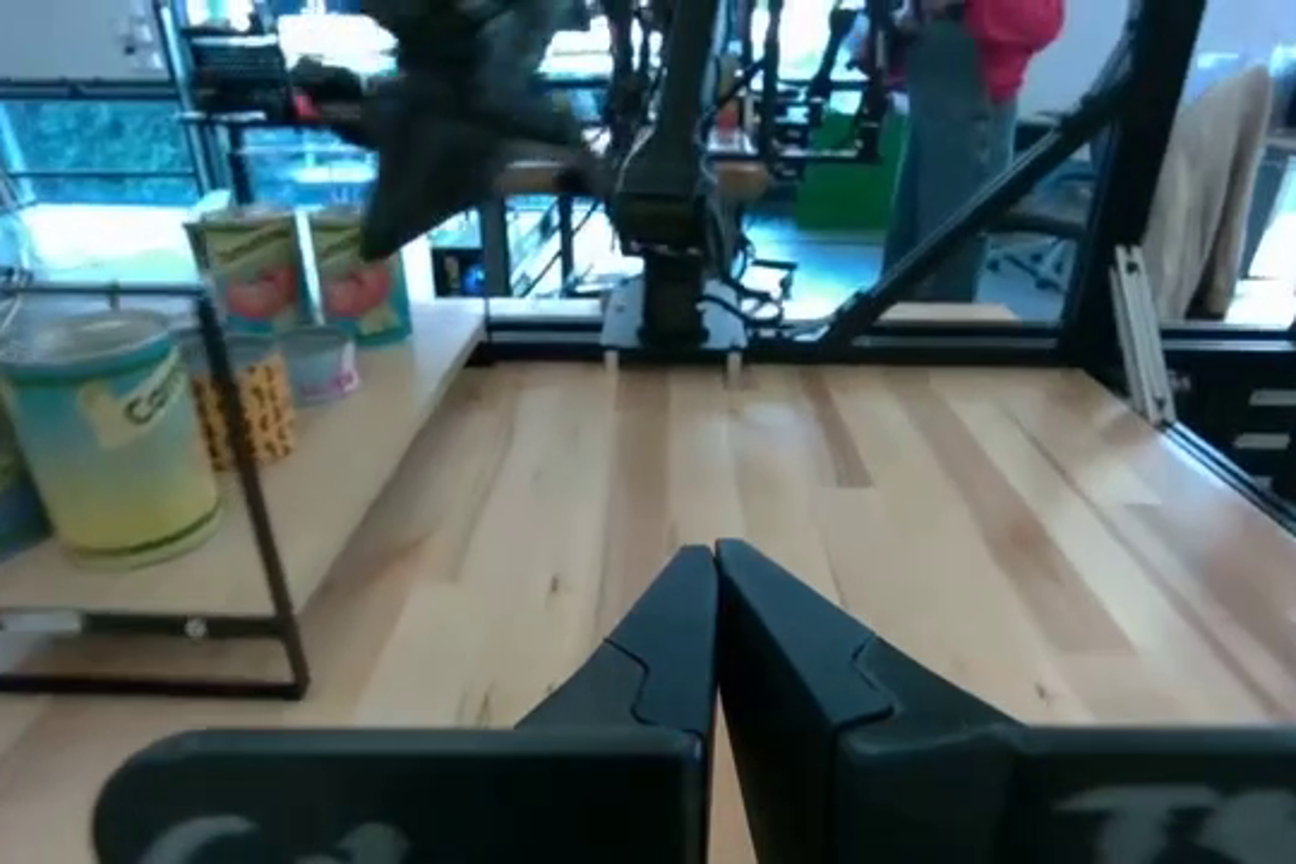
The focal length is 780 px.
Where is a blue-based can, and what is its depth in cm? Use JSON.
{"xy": [92, 370], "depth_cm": 30.8}
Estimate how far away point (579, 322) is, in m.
0.739
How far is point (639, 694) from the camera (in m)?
0.064
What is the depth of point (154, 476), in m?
0.336
